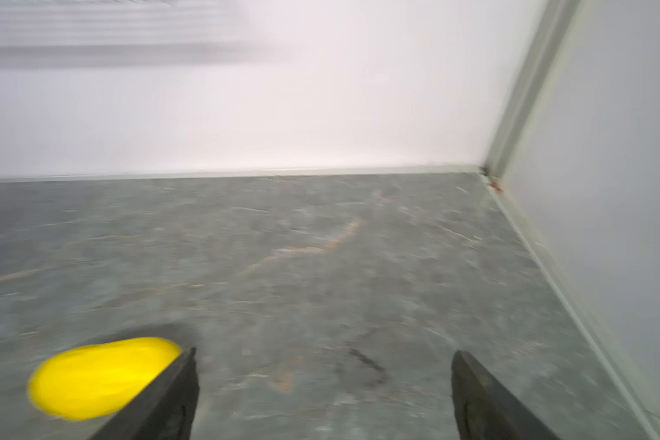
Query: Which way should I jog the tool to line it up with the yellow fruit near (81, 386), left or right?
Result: Left
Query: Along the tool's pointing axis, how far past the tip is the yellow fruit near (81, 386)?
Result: About 3.5 in
